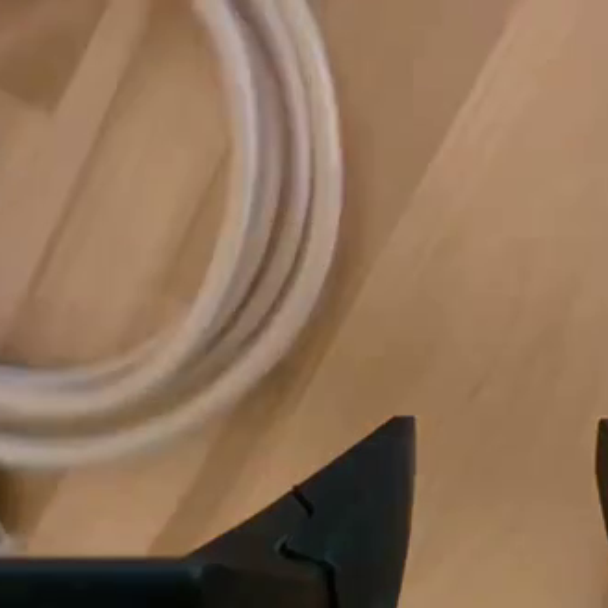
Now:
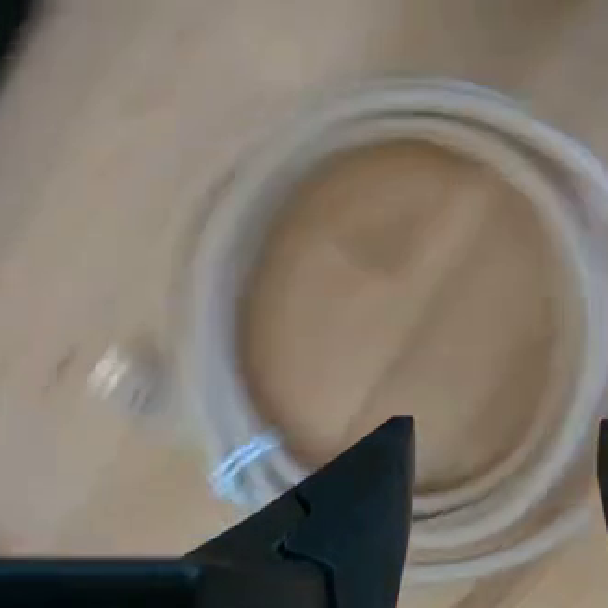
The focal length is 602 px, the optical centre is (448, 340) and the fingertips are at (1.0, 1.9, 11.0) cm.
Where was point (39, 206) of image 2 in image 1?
out of view
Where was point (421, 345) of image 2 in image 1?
[85, 194]
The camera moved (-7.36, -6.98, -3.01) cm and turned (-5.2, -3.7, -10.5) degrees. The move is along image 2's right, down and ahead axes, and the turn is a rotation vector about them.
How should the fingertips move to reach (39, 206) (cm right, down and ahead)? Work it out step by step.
Same point in image 1: out of view, so can't triangulate
Estimated depth ≈ 20.2 cm
Right of the camera ≈ -13.9 cm
Down from the camera ≈ -4.5 cm
Offset = (right, down, depth) − fingertips = (-13.9, -4.5, 20.2) − (1.0, 1.9, 11.0) = (-14.9, -6.4, 9.2) cm
Between the fingers? no
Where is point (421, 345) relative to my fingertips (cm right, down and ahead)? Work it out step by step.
Same point in image 1: (85, 194)
Lens distortion: small
With the camera's turn undone = (85, 194) rotated by (5.2, 3.7, 10.5) degrees = (163, 80)
Parallax in y = 80 − 345 = -265 px
Pixels from centre = 80 − 340 = -260 px
Depth = (focal length × move down − pixels from centre × move ahead) / parallax = (602 × (-6.98) − (-260) × (-3.01)) / (-265) = (-4201.96 − 782.6) / (-265) = -4984.56 / (-265) = 18.8 cm
Right of the camera = (x − centre x) × depth / focal length = (421 − 448) × 18.8 / 602 = -0.8 cm
Down from the camera = (y − centre y) × depth / focal length = (345 − 340) × 18.8 / 602 = 0.2 cm
Offset = (right, down, depth) − fingertips = (-0.8, 0.2, 18.8) − (1.0, 1.9, 11.0) = (-1.8, -1.7, 7.8) cm
Between the fingers? no
